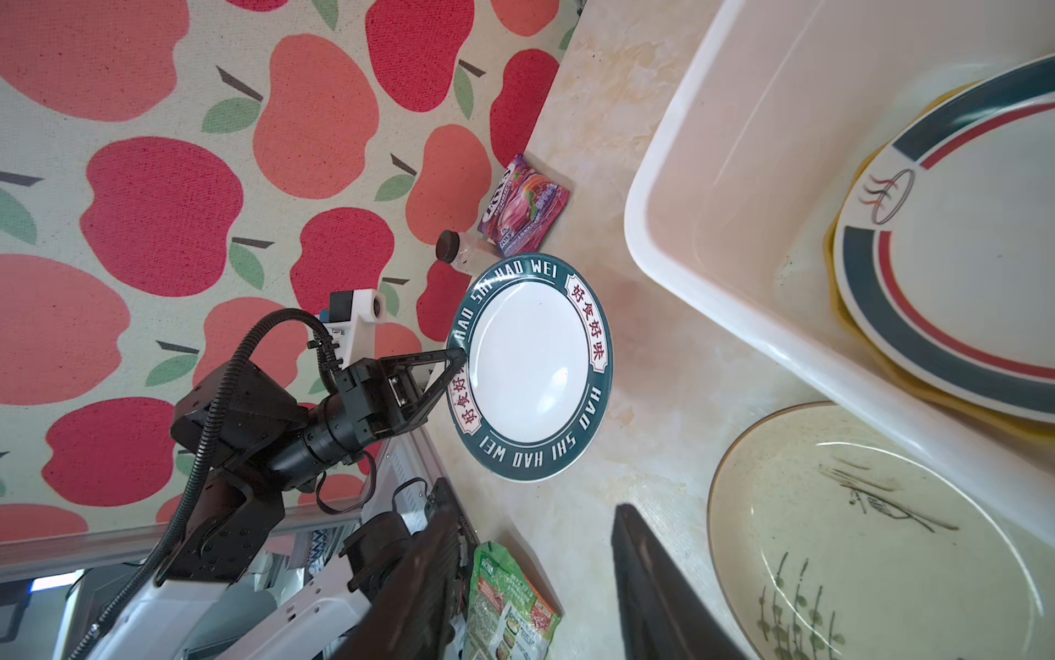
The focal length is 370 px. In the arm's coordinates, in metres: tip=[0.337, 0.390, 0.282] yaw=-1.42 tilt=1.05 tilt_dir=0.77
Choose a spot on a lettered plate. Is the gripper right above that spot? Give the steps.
Lettered plate: at (529, 390)
Spot straight below the gripper: (785, 484)
Gap right in the picture: about -0.144 m
Gap up in the picture: about 0.064 m
Picture right, in the arm's axes = (cos(yaw), sin(yaw)) = (cos(-1.42), sin(-1.42)) = (0.150, -0.989)
Picture up, in the arm's axes = (-sin(yaw), cos(yaw)) = (0.989, 0.150)
Move = gap right * picture right + gap up * picture up = -0.144 * (0.150, -0.989) + 0.064 * (0.989, 0.150) = (0.042, 0.152) m
Goal = tip + move = (0.337, 0.390) + (0.042, 0.152) = (0.379, 0.542) m
Distance to move = sqrt(0.042^2 + 0.152^2) = 0.158 m
Lined up (within 0.02 m)? 0.158 >= 0.02, so no
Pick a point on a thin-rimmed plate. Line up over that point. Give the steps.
Thin-rimmed plate: at (947, 218)
Spot straight below the gripper: (785, 484)
Gap right in the picture: about 0.114 m
Gap up in the picture: about 0.143 m
Picture right, in the arm's axes = (cos(yaw), sin(yaw)) = (cos(-1.42), sin(-1.42)) = (0.150, -0.989)
Picture up, in the arm's axes = (-sin(yaw), cos(yaw)) = (0.989, 0.150)
Move = gap right * picture right + gap up * picture up = 0.114 * (0.150, -0.989) + 0.143 * (0.989, 0.150) = (0.159, -0.091) m
Goal = tip + move = (0.337, 0.390) + (0.159, -0.091) = (0.496, 0.299) m
Distance to move = sqrt(0.159^2 + (-0.091)^2) = 0.183 m
Lined up before moving (within 0.02 m)? 0.183 >= 0.02, so no
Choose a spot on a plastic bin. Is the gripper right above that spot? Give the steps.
Plastic bin: at (808, 81)
Spot straight below the gripper: (785, 484)
Gap right in the picture: about 0.073 m
Gap up in the picture: about 0.213 m
Picture right, in the arm's axes = (cos(yaw), sin(yaw)) = (cos(-1.42), sin(-1.42)) = (0.150, -0.989)
Picture up, in the arm's axes = (-sin(yaw), cos(yaw)) = (0.989, 0.150)
Move = gap right * picture right + gap up * picture up = 0.073 * (0.150, -0.989) + 0.213 * (0.989, 0.150) = (0.222, -0.040) m
Goal = tip + move = (0.337, 0.390) + (0.222, -0.040) = (0.559, 0.350) m
Distance to move = sqrt(0.222^2 + (-0.040)^2) = 0.226 m
Lined up (within 0.02 m)? 0.226 >= 0.02, so no
